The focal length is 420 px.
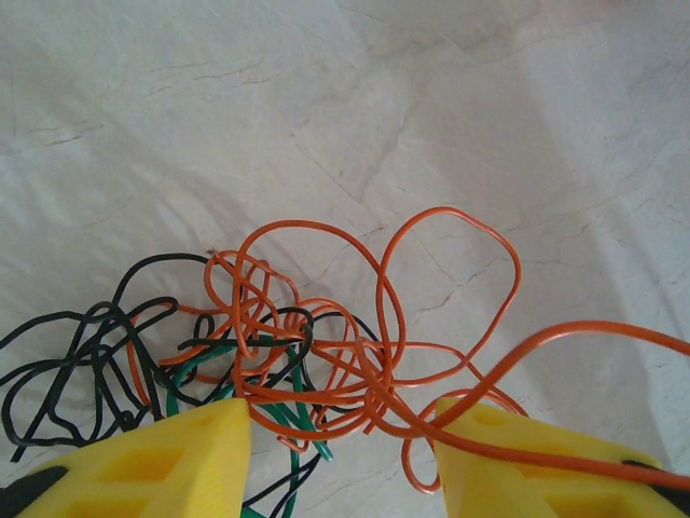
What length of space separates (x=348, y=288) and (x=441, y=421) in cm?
10.6

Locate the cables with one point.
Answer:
(323, 335)

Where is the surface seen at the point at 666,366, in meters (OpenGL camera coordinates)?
(0.269, -0.087, -0.343)

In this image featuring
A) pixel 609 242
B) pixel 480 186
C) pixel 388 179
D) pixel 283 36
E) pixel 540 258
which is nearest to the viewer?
pixel 283 36

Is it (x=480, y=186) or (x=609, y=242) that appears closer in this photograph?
(x=480, y=186)

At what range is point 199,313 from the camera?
0.499ft

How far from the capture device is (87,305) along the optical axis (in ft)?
0.441

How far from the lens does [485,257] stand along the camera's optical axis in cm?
23.4

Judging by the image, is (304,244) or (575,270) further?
(575,270)

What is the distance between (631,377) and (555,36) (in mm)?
250

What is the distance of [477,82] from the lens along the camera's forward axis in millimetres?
236

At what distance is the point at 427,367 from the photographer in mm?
208

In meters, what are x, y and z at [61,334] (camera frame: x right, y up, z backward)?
(-0.086, -0.023, -0.130)

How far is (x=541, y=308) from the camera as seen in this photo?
10.19 inches

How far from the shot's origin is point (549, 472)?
0.205ft

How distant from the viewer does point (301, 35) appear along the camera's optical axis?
0.587 ft

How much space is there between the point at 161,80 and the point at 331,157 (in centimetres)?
7.2

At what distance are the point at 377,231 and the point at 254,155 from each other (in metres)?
0.065
